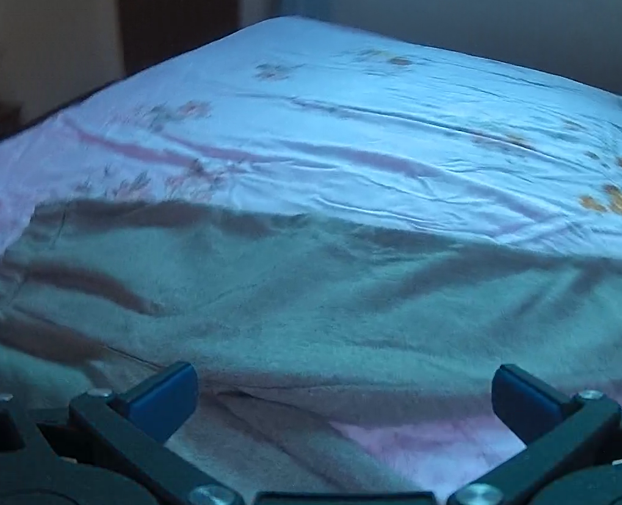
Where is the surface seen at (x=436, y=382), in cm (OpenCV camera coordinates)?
(8.6, 8.9, 29.6)

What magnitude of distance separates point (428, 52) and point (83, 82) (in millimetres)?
1935

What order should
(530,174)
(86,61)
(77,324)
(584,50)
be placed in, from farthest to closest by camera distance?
1. (86,61)
2. (584,50)
3. (530,174)
4. (77,324)

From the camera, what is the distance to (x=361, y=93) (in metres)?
0.77

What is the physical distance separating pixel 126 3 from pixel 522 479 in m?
2.59

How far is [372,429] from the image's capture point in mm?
279

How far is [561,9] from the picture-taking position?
1.20 metres

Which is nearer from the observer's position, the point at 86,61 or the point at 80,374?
the point at 80,374

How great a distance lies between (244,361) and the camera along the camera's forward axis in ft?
0.98

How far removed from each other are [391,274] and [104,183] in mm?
386

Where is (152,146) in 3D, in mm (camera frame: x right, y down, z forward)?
(-228, -151, 610)

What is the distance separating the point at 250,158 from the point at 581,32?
1321 mm

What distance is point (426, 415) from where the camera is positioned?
283mm

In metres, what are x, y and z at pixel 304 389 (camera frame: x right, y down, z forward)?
(-0.005, 0.087, 0.282)

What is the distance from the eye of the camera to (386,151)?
58.1cm

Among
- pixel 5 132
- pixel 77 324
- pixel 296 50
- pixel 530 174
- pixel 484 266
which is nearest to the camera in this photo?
pixel 77 324

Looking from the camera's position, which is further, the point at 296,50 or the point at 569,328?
the point at 296,50

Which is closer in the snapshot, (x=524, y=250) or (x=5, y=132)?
(x=524, y=250)

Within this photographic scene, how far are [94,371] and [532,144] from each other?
64.4cm

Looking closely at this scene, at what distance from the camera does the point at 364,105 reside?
72.1 centimetres

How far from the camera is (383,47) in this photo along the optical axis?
3.546ft

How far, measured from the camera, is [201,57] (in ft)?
3.06

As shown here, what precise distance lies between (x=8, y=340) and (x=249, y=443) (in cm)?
22.5
